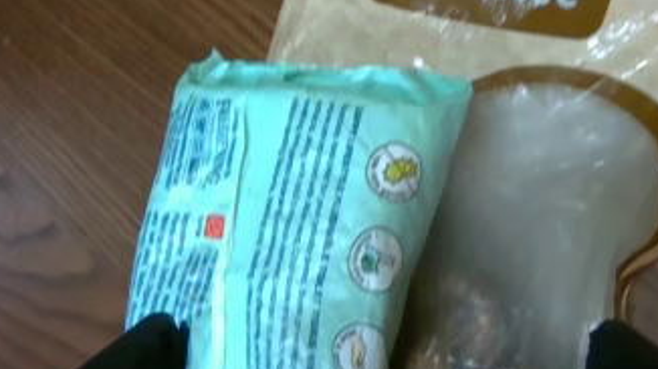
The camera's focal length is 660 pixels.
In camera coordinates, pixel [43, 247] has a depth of 27.6 centimetres.
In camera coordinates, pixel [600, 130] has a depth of 15.6 centimetres.
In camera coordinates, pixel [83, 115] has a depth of 27.5 centimetres.
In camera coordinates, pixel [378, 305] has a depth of 13.6 centimetres.
